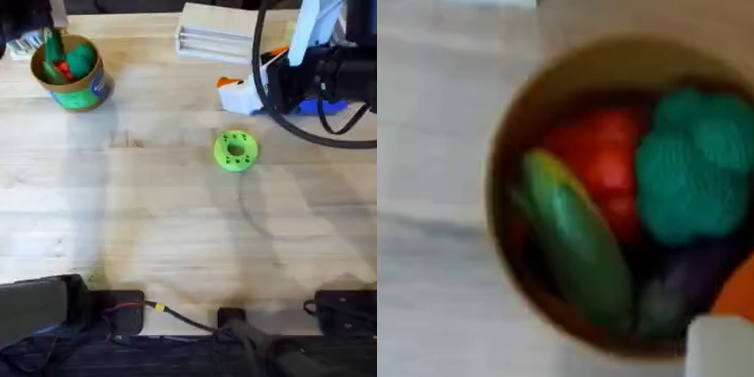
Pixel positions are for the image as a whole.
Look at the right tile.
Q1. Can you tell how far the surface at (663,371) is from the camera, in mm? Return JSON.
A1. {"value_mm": 390}

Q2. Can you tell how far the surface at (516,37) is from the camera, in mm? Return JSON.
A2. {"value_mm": 422}

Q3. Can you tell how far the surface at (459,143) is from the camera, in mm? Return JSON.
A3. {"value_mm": 411}

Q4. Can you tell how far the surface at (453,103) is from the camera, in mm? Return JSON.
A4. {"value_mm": 415}

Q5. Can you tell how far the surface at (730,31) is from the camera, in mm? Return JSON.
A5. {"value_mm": 427}

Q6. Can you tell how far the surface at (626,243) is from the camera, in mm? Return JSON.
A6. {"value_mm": 354}

